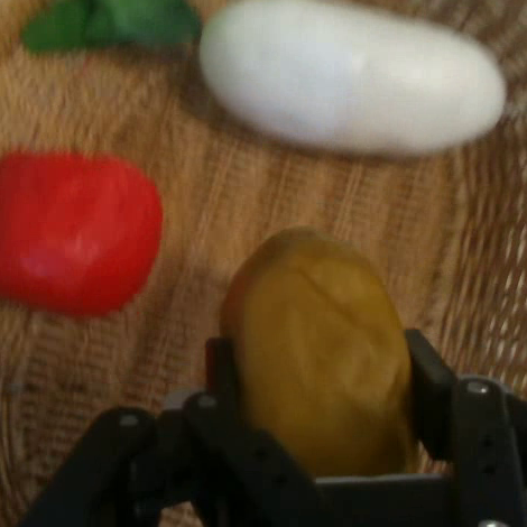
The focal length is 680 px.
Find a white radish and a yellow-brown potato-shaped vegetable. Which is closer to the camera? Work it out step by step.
White radish: pixel (352, 73), depth ≈ 26.9 cm
Yellow-brown potato-shaped vegetable: pixel (316, 349), depth ≈ 15.8 cm
Compare the depths: 15.8 < 26.9
Closer: yellow-brown potato-shaped vegetable
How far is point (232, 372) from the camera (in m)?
0.164
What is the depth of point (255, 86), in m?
0.279
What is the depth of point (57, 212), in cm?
24.8
